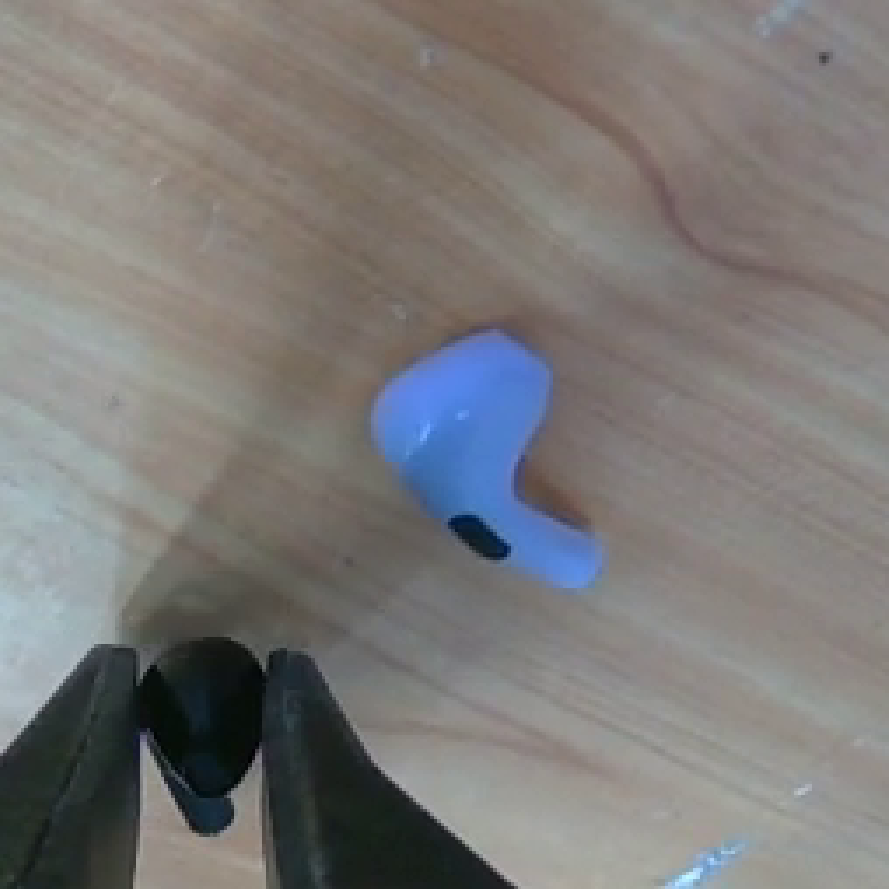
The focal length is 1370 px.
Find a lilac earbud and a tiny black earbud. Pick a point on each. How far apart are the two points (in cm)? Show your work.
Lilac earbud: at (477, 456), depth ~ 12.0 cm
Tiny black earbud: at (201, 715), depth ~ 14.3 cm
Difference in the image plane ~ 3.6 cm
Depth difference = 14.3 - 12.0 = 2.3 cm
Total distance = sqrt(difference in the image plane**2 + depth difference**2) = sqrt(3.6**2 + 2.3**2) = 4.3 cm
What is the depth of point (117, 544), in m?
0.144
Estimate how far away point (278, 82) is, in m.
0.111
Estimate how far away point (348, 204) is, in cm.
11.8
